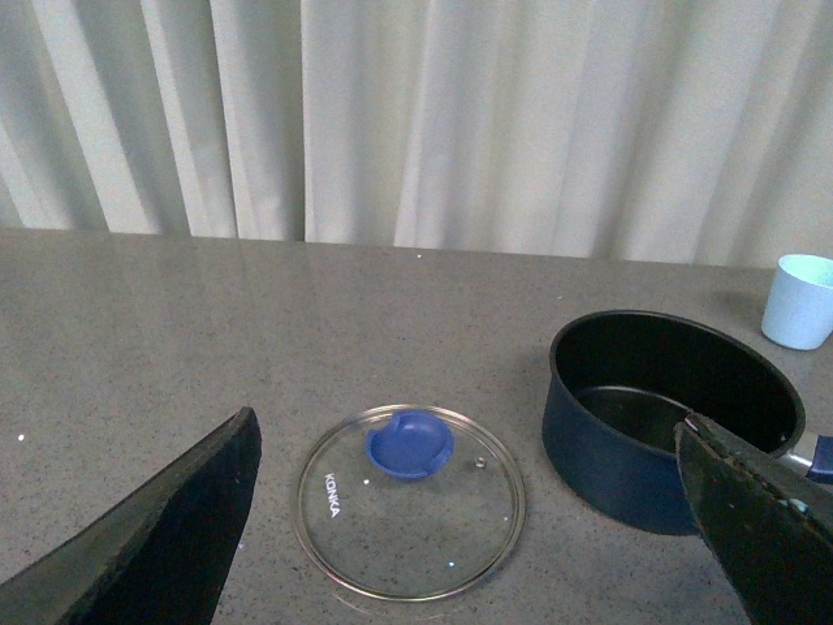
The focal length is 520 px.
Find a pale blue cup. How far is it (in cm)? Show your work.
Position in the image: (799, 305)
Opposite edges: (797, 254), (797, 348)
Apparent size = 348 - 254 = 94 px
Actual size: about 10.2 cm
Distance = focal length * actual size / apparent size = 520 * 10.2 / 94 = 56.4 cm
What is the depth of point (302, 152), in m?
0.694
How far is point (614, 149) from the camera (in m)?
0.648
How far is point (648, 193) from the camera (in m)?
0.679
